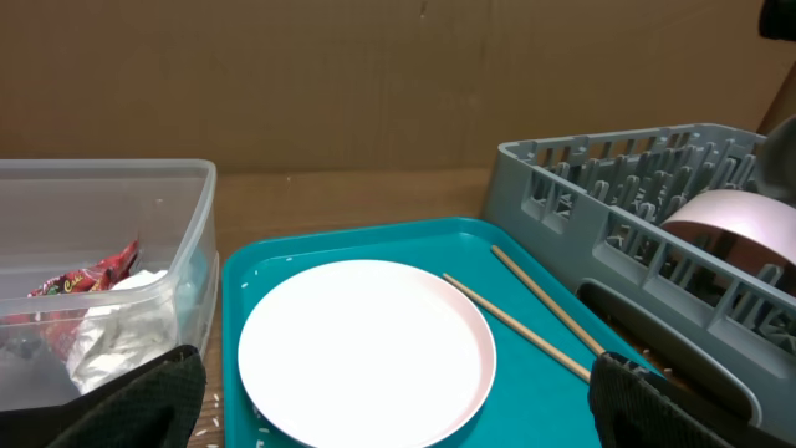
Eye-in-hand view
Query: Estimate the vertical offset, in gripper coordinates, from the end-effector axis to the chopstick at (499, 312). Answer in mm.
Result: For the arm to point straight at the chopstick at (499, 312), its up/down shift in the gripper frame is 156 millimetres down.
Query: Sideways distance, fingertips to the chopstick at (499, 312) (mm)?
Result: Maybe 89 millimetres right.
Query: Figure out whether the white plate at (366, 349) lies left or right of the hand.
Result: Left for the white plate.
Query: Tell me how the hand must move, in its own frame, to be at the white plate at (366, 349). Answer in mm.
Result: Shift 25 millimetres left, 152 millimetres down and 168 millimetres forward.
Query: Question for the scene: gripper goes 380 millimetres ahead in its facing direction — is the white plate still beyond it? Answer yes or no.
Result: No.
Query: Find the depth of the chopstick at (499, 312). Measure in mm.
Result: It's 359 millimetres away.
